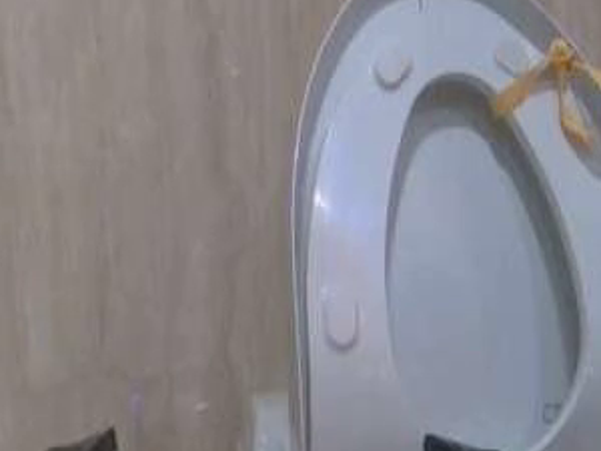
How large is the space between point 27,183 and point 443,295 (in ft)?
1.888

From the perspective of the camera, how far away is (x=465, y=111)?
2.395ft

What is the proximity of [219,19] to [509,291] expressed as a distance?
0.486 metres

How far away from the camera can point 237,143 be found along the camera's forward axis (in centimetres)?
94.9

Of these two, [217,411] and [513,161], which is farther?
[217,411]

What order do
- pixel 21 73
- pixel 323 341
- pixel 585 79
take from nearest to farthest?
pixel 323 341, pixel 585 79, pixel 21 73

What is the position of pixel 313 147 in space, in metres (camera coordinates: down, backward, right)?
(-0.059, -0.666, 0.011)

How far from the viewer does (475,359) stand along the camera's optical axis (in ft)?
2.395

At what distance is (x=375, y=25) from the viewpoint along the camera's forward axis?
71.0 cm

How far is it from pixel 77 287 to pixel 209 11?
1.160 ft

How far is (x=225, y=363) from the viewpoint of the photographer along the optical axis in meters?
0.964

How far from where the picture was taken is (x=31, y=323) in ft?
2.947

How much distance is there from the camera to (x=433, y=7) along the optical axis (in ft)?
2.390

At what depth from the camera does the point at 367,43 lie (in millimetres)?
701

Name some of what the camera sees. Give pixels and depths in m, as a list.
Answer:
- lid (471, 281): 0.731 m

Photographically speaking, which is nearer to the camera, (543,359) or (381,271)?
(381,271)

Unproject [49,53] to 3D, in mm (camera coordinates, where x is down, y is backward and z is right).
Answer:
(-180, -883, -354)

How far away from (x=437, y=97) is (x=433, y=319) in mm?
181
